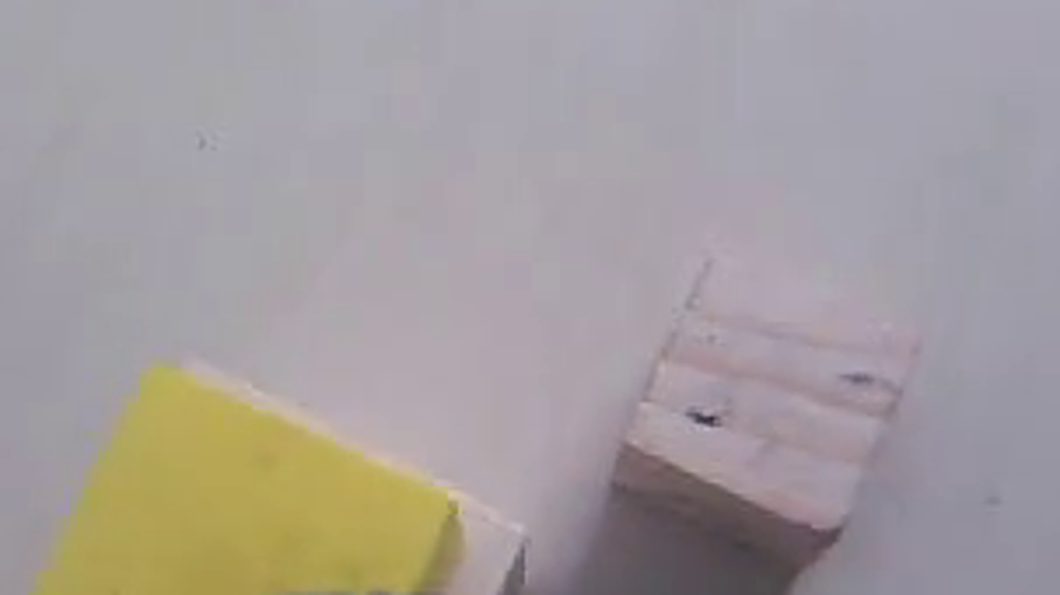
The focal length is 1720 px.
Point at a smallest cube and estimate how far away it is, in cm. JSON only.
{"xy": [771, 397], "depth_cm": 38.0}
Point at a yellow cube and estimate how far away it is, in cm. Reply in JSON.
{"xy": [218, 512], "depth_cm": 28.9}
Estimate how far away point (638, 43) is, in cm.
46.1
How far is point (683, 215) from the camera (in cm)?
44.5
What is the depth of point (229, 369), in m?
0.44
